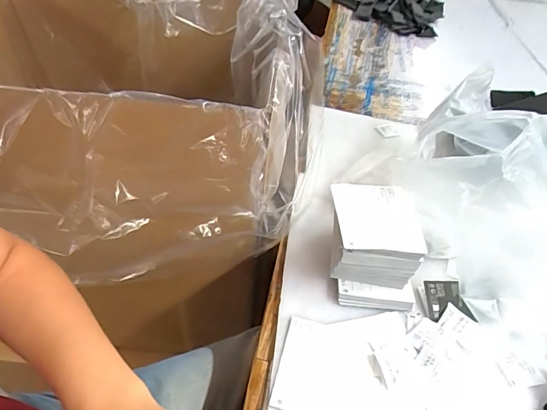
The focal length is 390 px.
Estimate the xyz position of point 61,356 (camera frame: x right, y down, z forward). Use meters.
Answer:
(-0.153, 0.110, 0.284)

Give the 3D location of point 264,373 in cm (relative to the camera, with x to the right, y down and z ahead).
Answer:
(-1.0, 17.7, 41.1)

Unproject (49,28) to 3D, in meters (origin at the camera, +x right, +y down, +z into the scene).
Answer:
(-0.483, -0.379, 0.841)

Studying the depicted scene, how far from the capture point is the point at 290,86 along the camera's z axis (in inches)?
21.52

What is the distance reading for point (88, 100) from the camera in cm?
41.6

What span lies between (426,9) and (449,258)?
139.3cm

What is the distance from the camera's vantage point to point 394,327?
1.480ft

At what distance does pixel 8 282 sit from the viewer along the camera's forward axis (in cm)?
32.8

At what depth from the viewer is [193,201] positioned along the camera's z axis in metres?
0.464

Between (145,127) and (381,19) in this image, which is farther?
(381,19)

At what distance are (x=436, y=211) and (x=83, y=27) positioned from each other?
2.657ft

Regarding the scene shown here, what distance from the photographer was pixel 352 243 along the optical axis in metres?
0.427

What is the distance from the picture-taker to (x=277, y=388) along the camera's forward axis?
0.388m

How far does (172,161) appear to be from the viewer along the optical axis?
46.1 cm

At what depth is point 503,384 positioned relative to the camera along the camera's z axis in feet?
1.376

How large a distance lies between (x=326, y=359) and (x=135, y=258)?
293 mm

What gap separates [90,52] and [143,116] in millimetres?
564

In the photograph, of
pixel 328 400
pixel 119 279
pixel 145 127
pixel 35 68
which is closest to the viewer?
pixel 328 400

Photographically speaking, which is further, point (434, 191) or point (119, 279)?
point (119, 279)

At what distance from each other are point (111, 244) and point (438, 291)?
43.2 centimetres

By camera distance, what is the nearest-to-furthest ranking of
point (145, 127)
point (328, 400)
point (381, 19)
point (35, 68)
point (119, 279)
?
point (328, 400)
point (145, 127)
point (119, 279)
point (35, 68)
point (381, 19)

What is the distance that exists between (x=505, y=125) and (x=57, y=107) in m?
0.544

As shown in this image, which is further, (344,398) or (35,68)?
(35,68)
